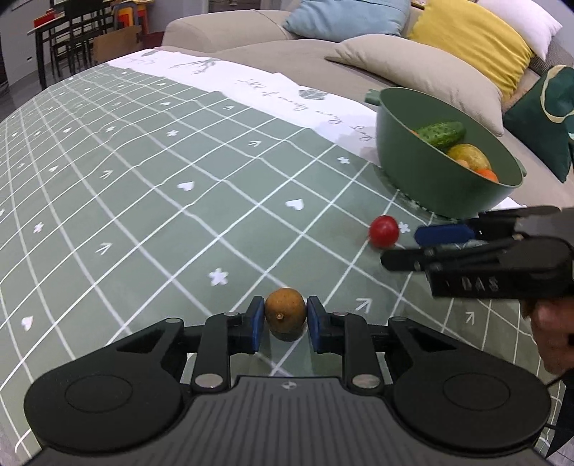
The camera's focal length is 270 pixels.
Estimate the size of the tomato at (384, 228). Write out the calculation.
Physical span ≈ 3.0 cm
Endpoints: (379, 249), (388, 215)
Span in pixels = √((388 − 379)² + (249 − 215)²) = 35 px
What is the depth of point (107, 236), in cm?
19.4
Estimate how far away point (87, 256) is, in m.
0.179
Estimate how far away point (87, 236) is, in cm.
19.0
